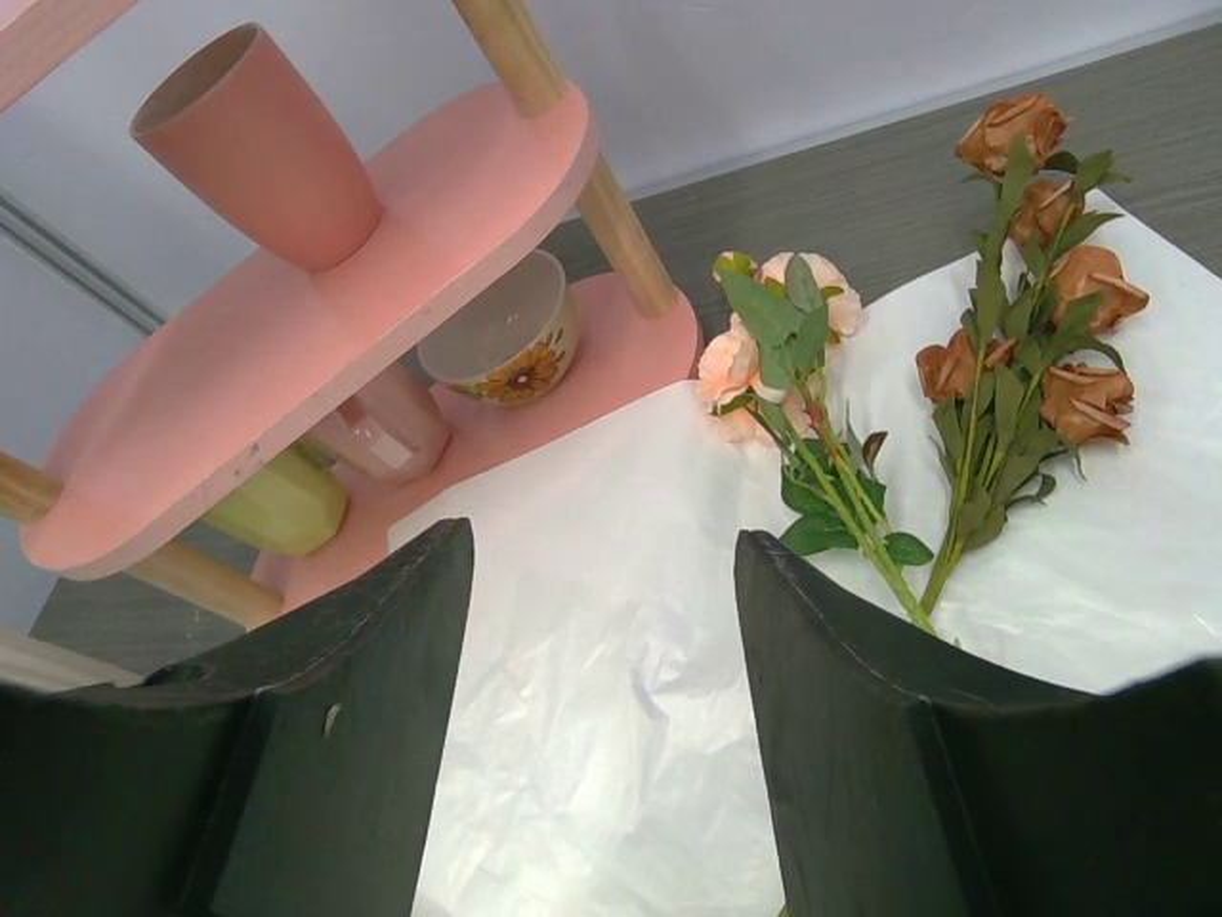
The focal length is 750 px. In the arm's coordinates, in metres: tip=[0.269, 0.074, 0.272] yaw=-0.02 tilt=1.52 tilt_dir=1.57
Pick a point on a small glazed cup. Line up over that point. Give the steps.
Small glazed cup: at (506, 348)
Spot straight below the gripper: (856, 805)
Offset right in the image ≈ -0.150 m
Offset up in the image ≈ 0.265 m
Image right, in the arm's axes = (cos(yaw), sin(yaw)) = (cos(-0.02), sin(-0.02)) = (1.000, -0.020)
Image up, in the arm's axes = (-sin(yaw), cos(yaw)) = (0.020, 1.000)
Move = offset right × image right + offset up × image up = -0.150 × (1.000, -0.020) + 0.265 × (0.020, 1.000) = (-0.145, 0.268) m
New position = tip + move = (0.269, 0.074) + (-0.145, 0.268) = (0.124, 0.342) m
Distance to move = √((-0.145)² + 0.268²) = 0.305 m
Already lined up (within 0.02 m)? 0.305 ≥ 0.02, so no
